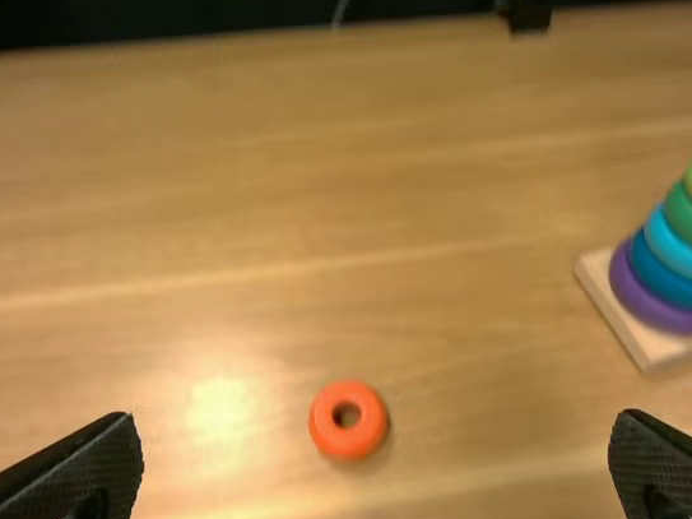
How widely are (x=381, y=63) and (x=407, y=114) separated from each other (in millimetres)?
96

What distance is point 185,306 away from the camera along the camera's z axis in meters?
0.350

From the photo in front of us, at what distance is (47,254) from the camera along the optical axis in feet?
1.271

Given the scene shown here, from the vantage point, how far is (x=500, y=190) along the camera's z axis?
1.343 ft

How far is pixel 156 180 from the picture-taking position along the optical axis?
17.14 inches

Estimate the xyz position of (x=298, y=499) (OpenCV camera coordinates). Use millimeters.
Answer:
(-25, 129, 267)

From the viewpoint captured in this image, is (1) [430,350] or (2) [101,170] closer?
(1) [430,350]

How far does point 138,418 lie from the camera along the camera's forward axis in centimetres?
30.1

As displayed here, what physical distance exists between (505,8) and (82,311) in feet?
1.771

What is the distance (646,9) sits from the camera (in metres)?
0.595

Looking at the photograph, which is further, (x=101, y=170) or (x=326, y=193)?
(x=101, y=170)

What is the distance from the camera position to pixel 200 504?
0.268 meters

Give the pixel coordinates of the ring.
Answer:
[348, 421]

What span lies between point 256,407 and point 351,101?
32.0cm

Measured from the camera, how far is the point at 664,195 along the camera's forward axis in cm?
39.7

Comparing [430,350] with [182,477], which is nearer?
[182,477]

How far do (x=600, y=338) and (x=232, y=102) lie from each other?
394 millimetres

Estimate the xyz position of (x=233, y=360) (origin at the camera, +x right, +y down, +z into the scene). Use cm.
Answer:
(-7.2, 6.5, 32.2)
